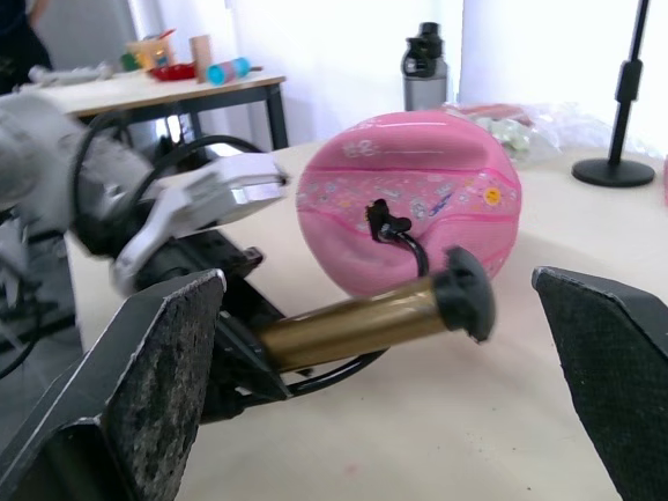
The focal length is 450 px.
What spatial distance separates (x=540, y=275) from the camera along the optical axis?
9.8 centimetres

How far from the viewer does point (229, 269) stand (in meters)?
0.258

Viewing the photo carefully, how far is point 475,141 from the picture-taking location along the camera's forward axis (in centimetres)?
32.0

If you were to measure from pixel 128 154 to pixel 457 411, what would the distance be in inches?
10.71

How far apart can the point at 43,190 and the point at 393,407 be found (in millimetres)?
260

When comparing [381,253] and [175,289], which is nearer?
[175,289]

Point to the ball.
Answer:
[410,200]

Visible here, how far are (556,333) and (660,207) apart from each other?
54.8 centimetres

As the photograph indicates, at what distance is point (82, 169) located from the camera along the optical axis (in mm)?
272

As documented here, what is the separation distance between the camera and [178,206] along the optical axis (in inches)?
9.22

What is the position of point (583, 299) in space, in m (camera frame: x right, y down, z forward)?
(0.046, 0.009, 0.083)

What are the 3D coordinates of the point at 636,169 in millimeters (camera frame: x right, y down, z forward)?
(408, -109, 600)

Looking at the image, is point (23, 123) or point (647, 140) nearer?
point (23, 123)

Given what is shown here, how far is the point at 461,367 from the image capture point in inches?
12.61

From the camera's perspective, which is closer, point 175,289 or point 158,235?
point 175,289

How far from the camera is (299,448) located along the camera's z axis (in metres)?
0.273

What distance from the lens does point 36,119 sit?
27.2cm

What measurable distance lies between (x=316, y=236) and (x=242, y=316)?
11.7 cm
